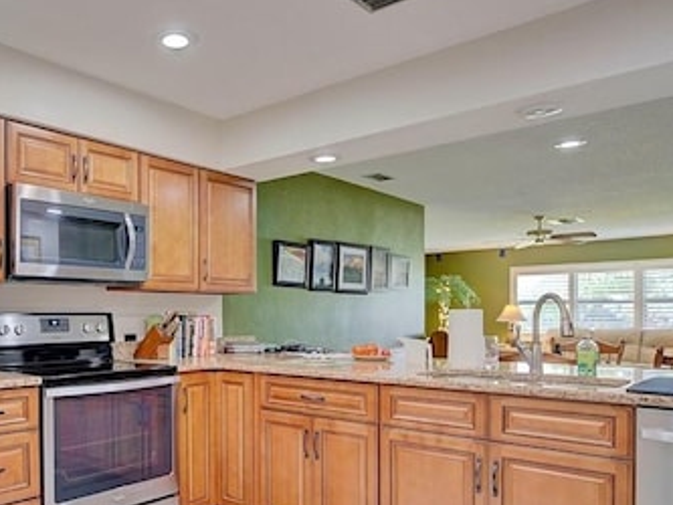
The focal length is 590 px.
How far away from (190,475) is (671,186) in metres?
5.44

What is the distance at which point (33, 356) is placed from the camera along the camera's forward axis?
9.24 feet

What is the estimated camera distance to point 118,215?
9.80 ft

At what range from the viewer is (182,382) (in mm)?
3030

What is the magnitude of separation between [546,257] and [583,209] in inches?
145

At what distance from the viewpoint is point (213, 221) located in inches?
147

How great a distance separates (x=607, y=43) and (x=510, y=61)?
353 mm

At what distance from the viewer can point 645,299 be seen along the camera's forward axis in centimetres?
1026

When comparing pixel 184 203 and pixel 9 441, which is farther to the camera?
pixel 184 203

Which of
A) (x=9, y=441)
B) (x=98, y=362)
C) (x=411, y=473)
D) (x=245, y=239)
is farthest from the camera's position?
(x=245, y=239)

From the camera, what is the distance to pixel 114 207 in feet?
9.75

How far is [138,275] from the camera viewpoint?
10.1 ft

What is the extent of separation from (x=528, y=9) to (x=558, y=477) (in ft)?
5.92

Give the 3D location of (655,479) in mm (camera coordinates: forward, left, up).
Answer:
(2135, -1029, -764)

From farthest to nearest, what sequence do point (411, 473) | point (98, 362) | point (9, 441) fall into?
point (98, 362)
point (411, 473)
point (9, 441)

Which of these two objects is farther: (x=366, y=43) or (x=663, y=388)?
(x=366, y=43)

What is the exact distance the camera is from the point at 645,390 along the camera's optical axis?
2244 millimetres

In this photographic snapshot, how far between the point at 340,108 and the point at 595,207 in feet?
16.3

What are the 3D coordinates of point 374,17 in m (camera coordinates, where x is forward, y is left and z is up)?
(2.59, -0.12, 0.94)

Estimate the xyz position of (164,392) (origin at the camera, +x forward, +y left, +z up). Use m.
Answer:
(2.87, 0.88, -0.71)

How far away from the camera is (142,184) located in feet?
10.7

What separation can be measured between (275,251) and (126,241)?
5.71ft

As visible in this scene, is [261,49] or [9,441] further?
[261,49]
